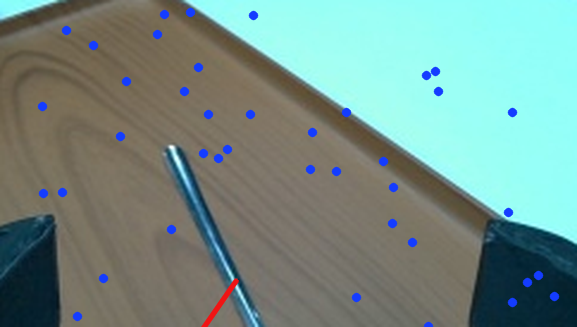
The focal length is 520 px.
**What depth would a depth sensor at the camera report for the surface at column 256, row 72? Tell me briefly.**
Looks like 32.3 cm.

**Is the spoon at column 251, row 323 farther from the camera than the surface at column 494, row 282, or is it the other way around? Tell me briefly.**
The spoon at column 251, row 323 sits farther back.

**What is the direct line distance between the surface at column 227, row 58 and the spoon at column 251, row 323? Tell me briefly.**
It comes to 19.2 cm.

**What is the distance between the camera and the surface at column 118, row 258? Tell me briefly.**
About 21.8 cm.

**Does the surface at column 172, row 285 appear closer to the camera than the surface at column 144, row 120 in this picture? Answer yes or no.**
yes

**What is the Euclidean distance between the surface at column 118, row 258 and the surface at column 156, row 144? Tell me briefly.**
Roughly 7.7 cm.

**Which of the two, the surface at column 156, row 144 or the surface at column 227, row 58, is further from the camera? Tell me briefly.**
The surface at column 227, row 58.

